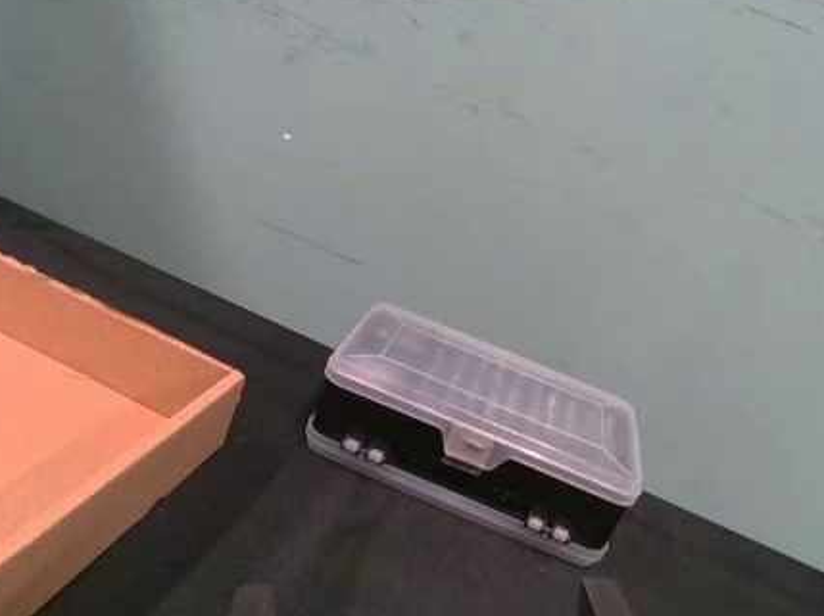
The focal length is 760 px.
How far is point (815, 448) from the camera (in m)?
0.64
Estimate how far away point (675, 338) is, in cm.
65.2
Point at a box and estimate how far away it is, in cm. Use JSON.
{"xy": [475, 428], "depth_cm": 35.1}
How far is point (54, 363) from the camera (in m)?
0.37
